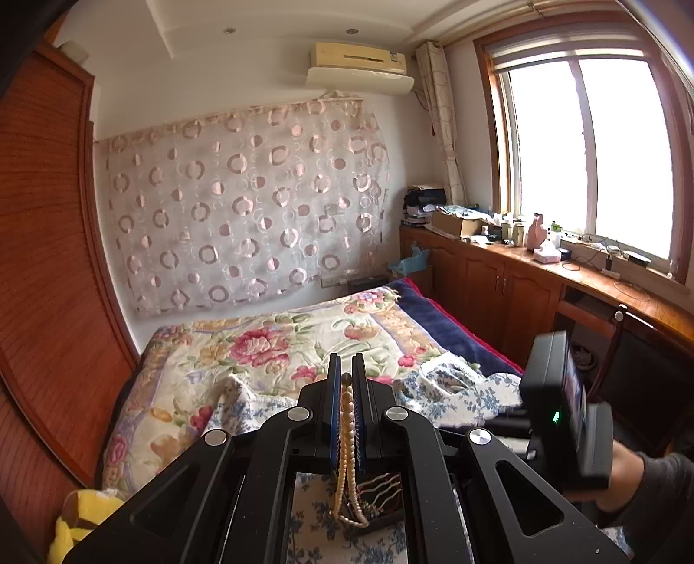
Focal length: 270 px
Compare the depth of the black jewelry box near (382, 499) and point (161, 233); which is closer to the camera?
the black jewelry box near (382, 499)

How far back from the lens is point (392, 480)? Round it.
about 0.3 m

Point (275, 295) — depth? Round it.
about 2.1 m

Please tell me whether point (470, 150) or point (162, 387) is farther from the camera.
point (470, 150)

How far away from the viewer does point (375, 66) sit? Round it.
about 1.5 m

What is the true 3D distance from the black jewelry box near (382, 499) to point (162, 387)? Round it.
about 0.9 m

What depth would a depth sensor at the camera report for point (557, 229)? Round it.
about 1.2 m

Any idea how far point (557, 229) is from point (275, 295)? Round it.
about 2.1 m

